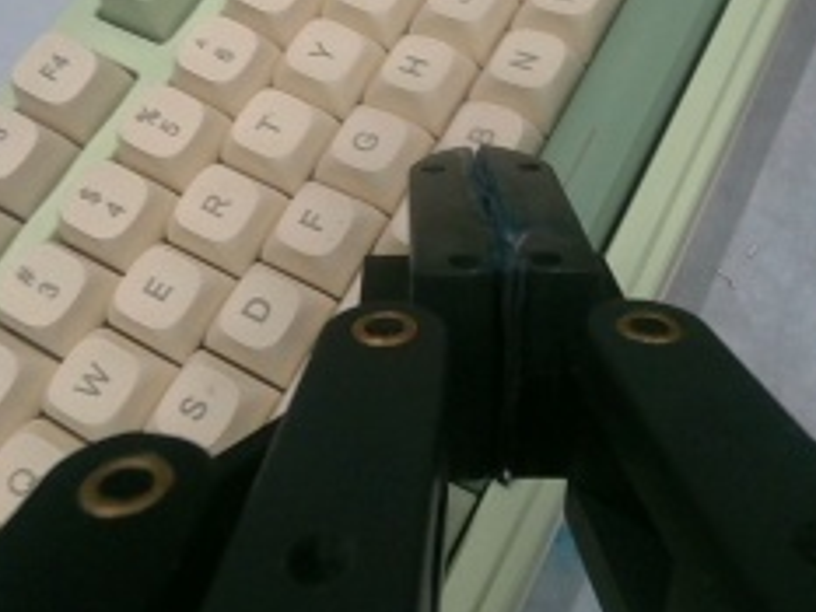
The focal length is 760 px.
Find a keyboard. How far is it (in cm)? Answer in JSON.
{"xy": [222, 106], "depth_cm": 15.0}
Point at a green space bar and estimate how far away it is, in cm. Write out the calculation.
Pixel: (639, 71)
Opposite edges: (622, 8), (700, 47)
Span in pixels = √((700 - 622)² + (47 - 8)²) = 87 px
Real span ≈ 1.7 cm
Depth = focal length × real span / span in pixels = 760 × 1.7 / 87 = 14.9 cm
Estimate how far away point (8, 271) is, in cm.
13.5
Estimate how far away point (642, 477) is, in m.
0.067
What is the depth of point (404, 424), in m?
0.065
